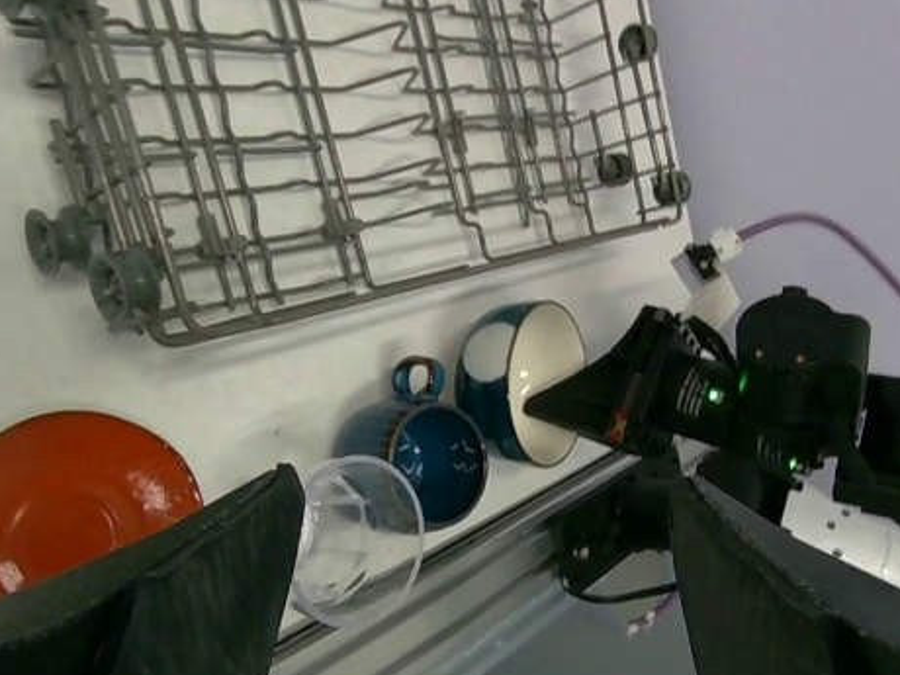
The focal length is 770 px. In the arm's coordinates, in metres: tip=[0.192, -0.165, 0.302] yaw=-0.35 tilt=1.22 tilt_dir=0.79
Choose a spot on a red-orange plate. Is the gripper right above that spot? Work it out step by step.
Red-orange plate: at (61, 490)
Where the gripper would land: (22, 491)
Gap right in the picture ≈ 0.016 m
Gap up in the picture ≈ 0.000 m
Picture right, in the arm's axes = (cos(yaw), sin(yaw)) = (cos(-0.35), sin(-0.35)) = (0.939, -0.343)
Picture up, in the arm's axes = (-sin(yaw), cos(yaw)) = (0.343, 0.939)
Move = gap right · picture right + gap up · picture up = 0.016 · (0.939, -0.343) + 0.000 · (0.343, 0.939) = (0.015, -0.005) m
Target = tip + move = (0.192, -0.165) + (0.015, -0.005) = (0.207, -0.170) m
Length of the move = √(0.015² + (-0.005)²) = 0.016 m
Lined up (within 0.02 m)? 0.016 < 0.02, so yes
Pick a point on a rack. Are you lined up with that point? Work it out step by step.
Rack: at (327, 116)
Where the gripper would land: (22, 491)
Gap right in the picture ≈ 0.147 m
Gap up in the picture ≈ 0.236 m
Picture right, in the arm's axes = (cos(yaw), sin(yaw)) = (cos(-0.35), sin(-0.35)) = (0.939, -0.343)
Picture up, in the arm's axes = (-sin(yaw), cos(yaw)) = (0.343, 0.939)
Move = gap right · picture right + gap up · picture up = 0.147 · (0.939, -0.343) + 0.236 · (0.343, 0.939) = (0.219, 0.171) m
Target = tip + move = (0.192, -0.165) + (0.219, 0.171) = (0.411, 0.006) m
Length of the move = √(0.219² + 0.171²) = 0.278 m
Lined up (within 0.02 m)? 0.278 ≥ 0.02, so no
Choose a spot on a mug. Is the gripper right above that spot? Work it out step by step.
Mug: at (427, 439)
Where the gripper would land: (22, 491)
Gap right in the picture ≈ 0.210 m
Gap up in the picture ≈ 0.036 m
Picture right, in the arm's axes = (cos(yaw), sin(yaw)) = (cos(-0.35), sin(-0.35)) = (0.939, -0.343)
Picture up, in the arm's axes = (-sin(yaw), cos(yaw)) = (0.343, 0.939)
Move = gap right · picture right + gap up · picture up = 0.210 · (0.939, -0.343) + 0.036 · (0.343, 0.939) = (0.210, -0.038) m
Target = tip + move = (0.192, -0.165) + (0.210, -0.038) = (0.402, -0.203) m
Length of the move = √(0.210² + (-0.038)²) = 0.213 m
Lined up (within 0.02 m)? 0.213 ≥ 0.02, so no
